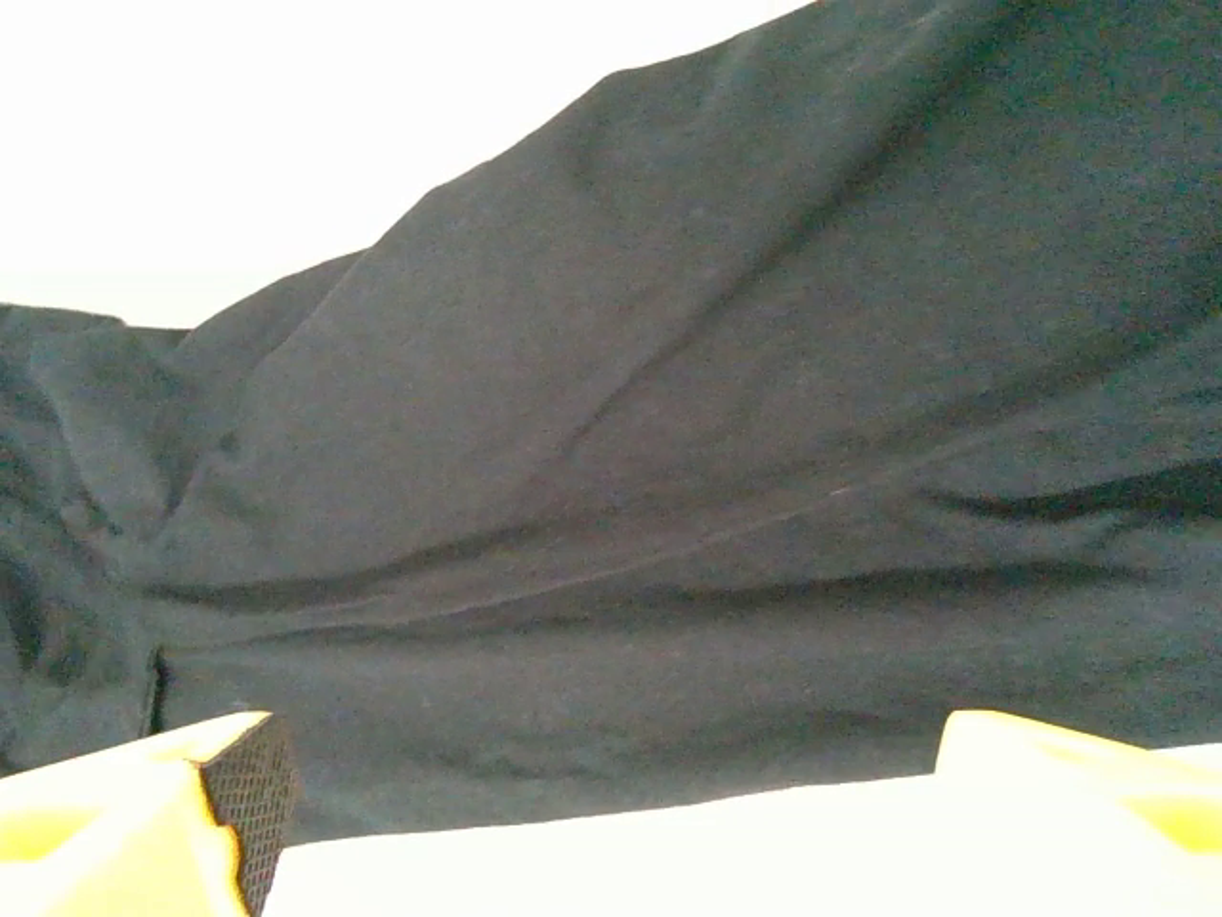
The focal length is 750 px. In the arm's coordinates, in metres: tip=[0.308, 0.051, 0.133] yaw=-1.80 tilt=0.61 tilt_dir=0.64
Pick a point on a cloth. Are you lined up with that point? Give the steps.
Cloth: pixel (760, 428)
Where the gripper would land if lowered vertically: (829, 568)
Error right in the image ≈ -0.019 m
Error up in the image ≈ 0.037 m
Image right, in the arm's axes = (cos(yaw), sin(yaw)) = (cos(-1.80), sin(-1.80)) = (-0.227, -0.974)
Image up, in the arm's axes = (-sin(yaw), cos(yaw)) = (0.974, -0.227)
Move = error right · image right + error up · image up = -0.019 · (-0.227, -0.974) + 0.037 · (0.974, -0.227) = (0.040, 0.010) m
Target = tip + move = (0.308, 0.051) + (0.040, 0.010) = (0.348, 0.061) m
Length of the move = √(0.040² + 0.010²) = 0.041 m
Lined up (within 0.02 m)? 0.041 ≥ 0.02, so no
